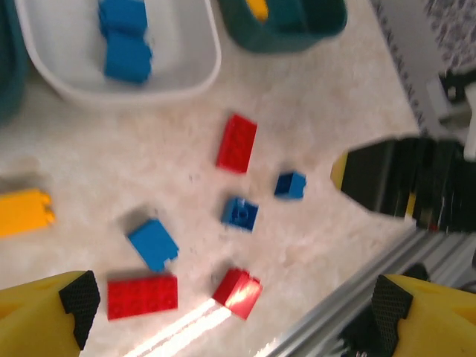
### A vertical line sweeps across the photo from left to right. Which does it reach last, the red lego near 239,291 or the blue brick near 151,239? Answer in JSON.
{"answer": "the red lego"}

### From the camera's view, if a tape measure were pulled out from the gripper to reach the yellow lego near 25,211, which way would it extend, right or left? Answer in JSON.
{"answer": "left"}

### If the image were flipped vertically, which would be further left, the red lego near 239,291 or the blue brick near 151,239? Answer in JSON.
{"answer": "the blue brick"}

